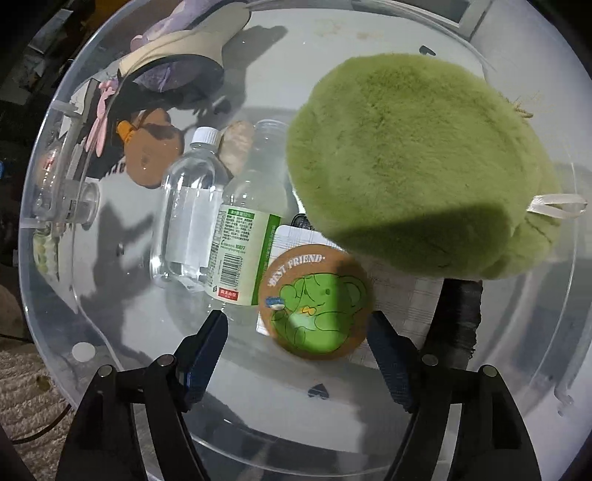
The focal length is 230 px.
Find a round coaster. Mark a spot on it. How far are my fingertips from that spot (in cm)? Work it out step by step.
Where the fingertips would meet: pixel (300, 317), depth ≈ 12.9 cm
Round coaster: pixel (316, 302), depth ≈ 18.8 cm
Ahead = object depth - fingertip depth = 18.8 - 12.9 = 5.9 cm
Right of the fingertips ≈ 1.4 cm
Down from the fingertips ≈ 0.3 cm
Distance = √(ahead² + right² + down²) = √(5.9² + 1.4² + 0.3²) = 6.1 cm
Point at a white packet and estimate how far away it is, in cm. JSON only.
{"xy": [292, 236], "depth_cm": 20.0}
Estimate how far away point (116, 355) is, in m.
0.338
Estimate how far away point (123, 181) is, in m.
0.302
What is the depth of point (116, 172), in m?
0.305
